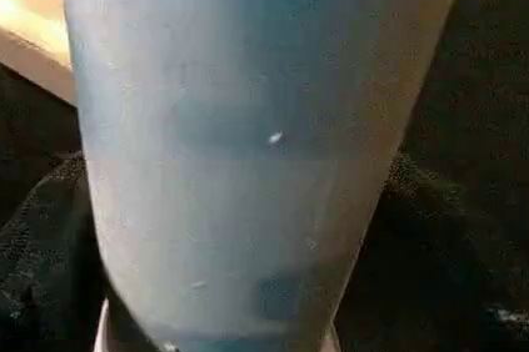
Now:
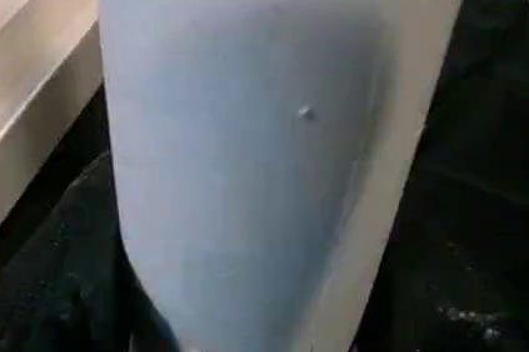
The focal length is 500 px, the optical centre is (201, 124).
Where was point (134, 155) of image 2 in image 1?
moved
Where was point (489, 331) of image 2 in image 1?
on the gripper
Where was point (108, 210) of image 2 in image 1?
on the gripper
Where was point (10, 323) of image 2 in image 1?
on the gripper
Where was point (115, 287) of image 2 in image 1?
on the gripper
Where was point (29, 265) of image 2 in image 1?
on the gripper
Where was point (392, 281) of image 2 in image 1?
on the gripper
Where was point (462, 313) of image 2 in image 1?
on the gripper
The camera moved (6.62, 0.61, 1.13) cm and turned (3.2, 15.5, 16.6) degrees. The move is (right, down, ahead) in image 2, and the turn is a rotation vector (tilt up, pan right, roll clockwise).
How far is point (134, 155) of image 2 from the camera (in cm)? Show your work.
Match in image 1: it moved, so can't triangulate
Depth by eye ≈ 6.2 cm
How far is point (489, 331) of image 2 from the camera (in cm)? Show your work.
Match in image 1: it moves with the camera, so can't triangulate
Depth by eye ≈ 5.6 cm
